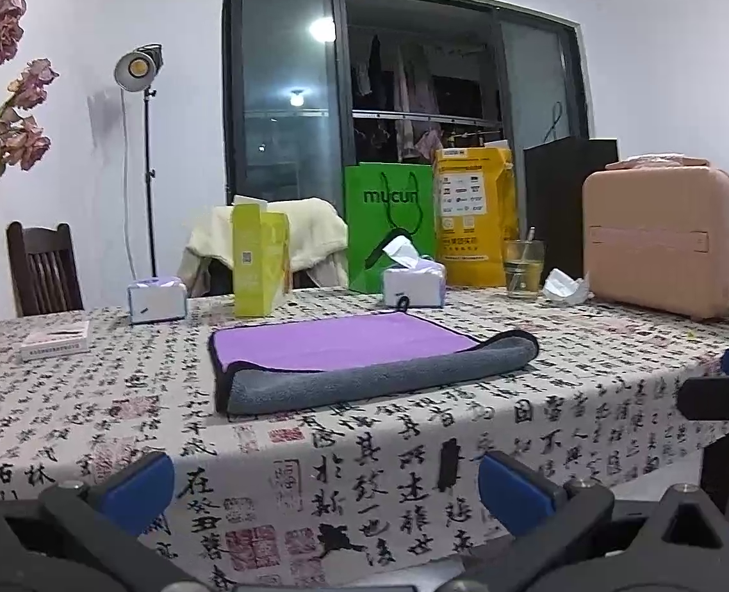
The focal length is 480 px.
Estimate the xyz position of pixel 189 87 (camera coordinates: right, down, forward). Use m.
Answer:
(-0.850, -1.065, 2.125)

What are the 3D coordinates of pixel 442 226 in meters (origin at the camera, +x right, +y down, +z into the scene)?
(0.174, -0.157, 1.055)

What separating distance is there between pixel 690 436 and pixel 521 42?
307.3cm

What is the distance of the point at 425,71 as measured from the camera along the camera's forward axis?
12.020 ft

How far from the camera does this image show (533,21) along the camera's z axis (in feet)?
9.042

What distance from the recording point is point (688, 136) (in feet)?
8.229

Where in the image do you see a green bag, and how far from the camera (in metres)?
(388, 219), 0.989 metres

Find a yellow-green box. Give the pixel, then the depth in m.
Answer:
[257,257], 0.746 m

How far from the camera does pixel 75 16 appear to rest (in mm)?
1396

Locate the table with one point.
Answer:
(394,468)

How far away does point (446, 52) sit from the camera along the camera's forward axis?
144.85 inches

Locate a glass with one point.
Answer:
[523,270]

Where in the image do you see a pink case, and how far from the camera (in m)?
(663,232), 0.655 m

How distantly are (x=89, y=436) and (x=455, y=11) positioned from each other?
3.160 meters

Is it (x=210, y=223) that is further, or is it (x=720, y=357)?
(x=210, y=223)

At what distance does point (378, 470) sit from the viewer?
1.047 ft

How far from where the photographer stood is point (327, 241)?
178.6cm

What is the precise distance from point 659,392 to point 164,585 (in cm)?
48.3

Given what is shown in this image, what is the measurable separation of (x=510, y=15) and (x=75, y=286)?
9.787 feet

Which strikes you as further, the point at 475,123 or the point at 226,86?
the point at 475,123

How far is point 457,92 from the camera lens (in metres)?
3.741

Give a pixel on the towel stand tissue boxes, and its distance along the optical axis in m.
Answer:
(414, 286), 0.792 m

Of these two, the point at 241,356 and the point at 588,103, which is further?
the point at 588,103
